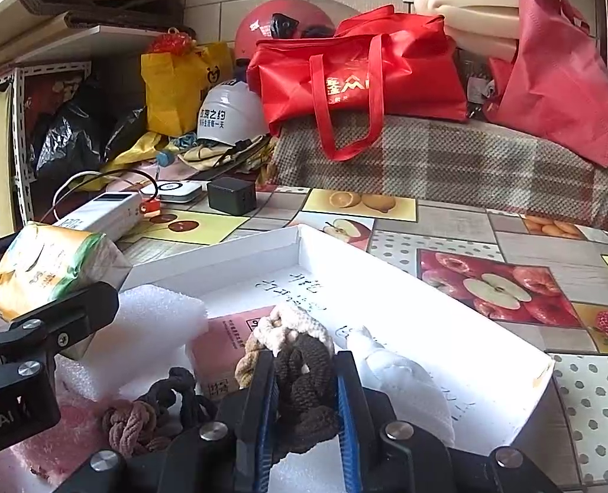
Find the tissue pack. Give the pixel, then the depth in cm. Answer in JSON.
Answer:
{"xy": [41, 269], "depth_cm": 12.8}

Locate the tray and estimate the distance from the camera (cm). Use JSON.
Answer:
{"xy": [425, 327], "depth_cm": 23.3}

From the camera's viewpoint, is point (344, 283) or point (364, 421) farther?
point (344, 283)

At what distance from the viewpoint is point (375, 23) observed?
59.0 cm

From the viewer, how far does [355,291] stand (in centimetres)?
28.5

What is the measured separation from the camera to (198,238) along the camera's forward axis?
16.24 inches

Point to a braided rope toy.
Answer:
(301, 358)

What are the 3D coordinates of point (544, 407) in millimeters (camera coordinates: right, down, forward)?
(157, 102, 182)

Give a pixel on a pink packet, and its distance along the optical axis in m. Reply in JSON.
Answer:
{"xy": [225, 346], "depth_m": 0.197}

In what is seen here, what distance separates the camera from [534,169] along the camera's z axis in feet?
1.749

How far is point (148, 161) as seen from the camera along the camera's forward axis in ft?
2.824

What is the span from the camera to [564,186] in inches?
20.05

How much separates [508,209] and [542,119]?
18.1 cm

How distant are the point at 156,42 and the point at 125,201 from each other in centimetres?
55.3

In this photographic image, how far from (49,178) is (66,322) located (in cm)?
97.8

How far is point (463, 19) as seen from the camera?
56.8 centimetres

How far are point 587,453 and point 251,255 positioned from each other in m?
0.300

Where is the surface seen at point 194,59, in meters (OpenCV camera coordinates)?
(-0.270, -0.468, 0.796)

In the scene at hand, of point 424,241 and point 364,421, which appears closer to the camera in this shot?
point 364,421

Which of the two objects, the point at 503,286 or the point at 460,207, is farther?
the point at 460,207

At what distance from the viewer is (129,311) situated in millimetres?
169
